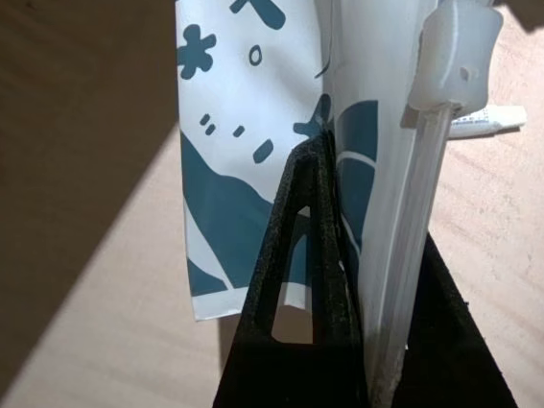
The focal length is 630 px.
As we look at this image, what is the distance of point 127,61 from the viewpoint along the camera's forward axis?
1.019 ft

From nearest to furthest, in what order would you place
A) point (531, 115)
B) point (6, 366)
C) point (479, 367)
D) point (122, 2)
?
1. point (479, 367)
2. point (6, 366)
3. point (531, 115)
4. point (122, 2)

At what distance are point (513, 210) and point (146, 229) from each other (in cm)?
16.3

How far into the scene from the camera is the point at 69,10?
324 mm

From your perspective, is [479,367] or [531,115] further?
[531,115]

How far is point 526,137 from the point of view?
28.7cm

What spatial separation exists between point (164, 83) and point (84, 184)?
0.06 m

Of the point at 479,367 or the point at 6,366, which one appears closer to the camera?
the point at 479,367

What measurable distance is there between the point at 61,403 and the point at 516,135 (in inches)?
9.03

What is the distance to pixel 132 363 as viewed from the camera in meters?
0.26

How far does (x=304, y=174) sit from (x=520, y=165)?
19.4 cm

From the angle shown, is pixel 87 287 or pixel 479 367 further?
pixel 87 287

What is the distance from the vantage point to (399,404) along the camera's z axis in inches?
3.18

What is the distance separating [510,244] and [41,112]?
0.742ft

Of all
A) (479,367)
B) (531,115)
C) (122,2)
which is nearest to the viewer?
(479,367)

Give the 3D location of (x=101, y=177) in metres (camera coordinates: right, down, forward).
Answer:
(-0.079, -0.013, 0.288)

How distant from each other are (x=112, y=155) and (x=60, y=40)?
0.241 ft

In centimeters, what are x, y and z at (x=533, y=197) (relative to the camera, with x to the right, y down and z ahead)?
(11.7, -0.3, 27.6)

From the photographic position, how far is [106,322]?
0.865 feet

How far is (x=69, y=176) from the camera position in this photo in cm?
28.9

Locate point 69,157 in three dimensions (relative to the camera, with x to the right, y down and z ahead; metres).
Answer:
(-0.095, -0.022, 0.292)

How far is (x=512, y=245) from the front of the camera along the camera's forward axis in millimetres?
269

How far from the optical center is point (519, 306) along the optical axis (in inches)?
10.21
